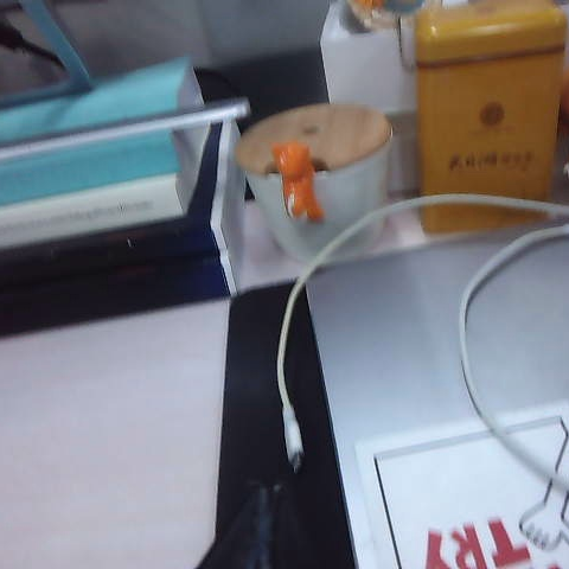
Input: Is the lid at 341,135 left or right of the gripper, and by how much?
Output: Centering the tool tip on the lid at 341,135 calls for a sideways translation of 1.5 centimetres to the right.
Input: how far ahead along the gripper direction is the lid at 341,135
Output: Looking down the gripper's axis, the fingertips are behind the lid at 341,135 by 29.2 centimetres.
